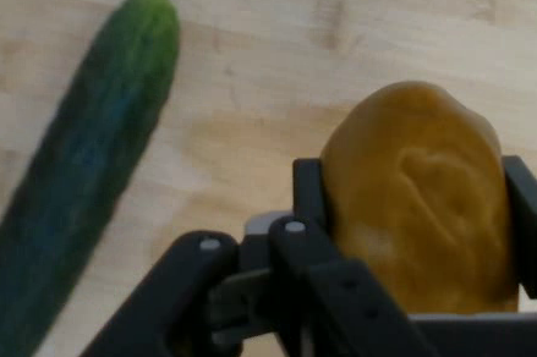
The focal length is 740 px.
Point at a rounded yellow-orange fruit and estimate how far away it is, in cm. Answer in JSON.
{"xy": [417, 181], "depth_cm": 15.4}
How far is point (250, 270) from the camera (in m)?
0.135
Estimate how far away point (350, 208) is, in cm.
15.6
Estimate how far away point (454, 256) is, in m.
0.146
